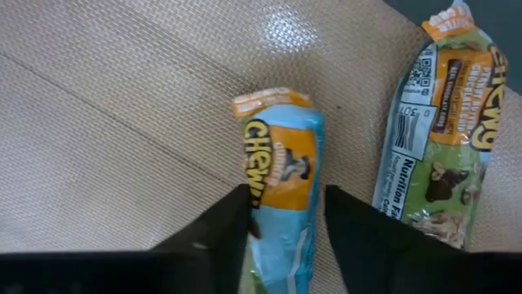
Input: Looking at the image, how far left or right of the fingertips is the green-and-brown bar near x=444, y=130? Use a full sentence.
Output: In the left-right direction, the green-and-brown bar near x=444, y=130 is displaced from the claw by 51 mm right.
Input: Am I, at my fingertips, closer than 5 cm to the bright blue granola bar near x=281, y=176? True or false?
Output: True
